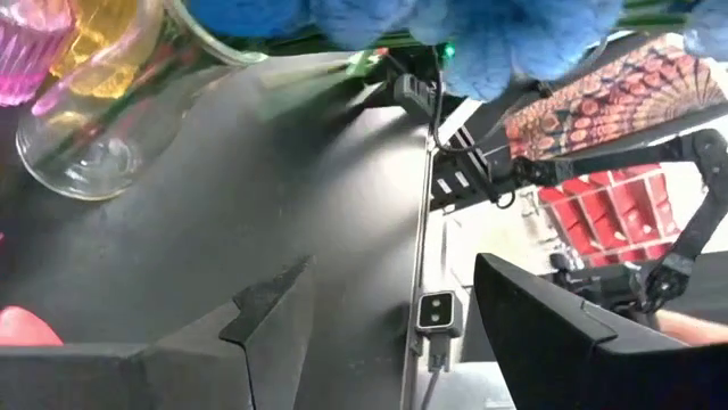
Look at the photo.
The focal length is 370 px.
> How much reach is still needed along the approach axis to get level with the pink vase (cm)?
7.6 centimetres
> The pink vase - up or down from the gripper's centerline in the wrist image?
Up
> how far left or right do the fingers have to go to be in line with the pink vase
Use cm.
15.0 centimetres left
